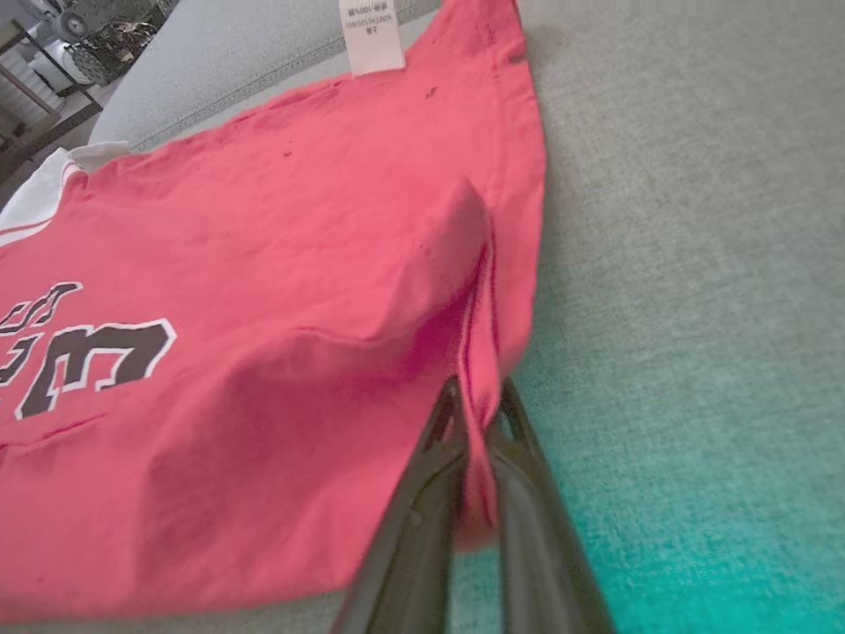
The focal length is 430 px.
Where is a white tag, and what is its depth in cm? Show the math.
Pixel: (376, 54)
Opposite edges: (345, 38), (398, 29)
Size in the image = sqrt((398 - 345)^2 + (38 - 29)^2) = 54 px
Physical size ≈ 2.5 cm
Depth = focal length * physical size / size in the image = 430 * 2.5 / 54 = 19.9 cm
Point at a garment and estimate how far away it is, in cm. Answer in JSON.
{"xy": [200, 412], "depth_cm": 9.9}
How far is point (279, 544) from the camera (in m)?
0.100
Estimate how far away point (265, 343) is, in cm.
9.8
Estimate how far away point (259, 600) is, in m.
0.097
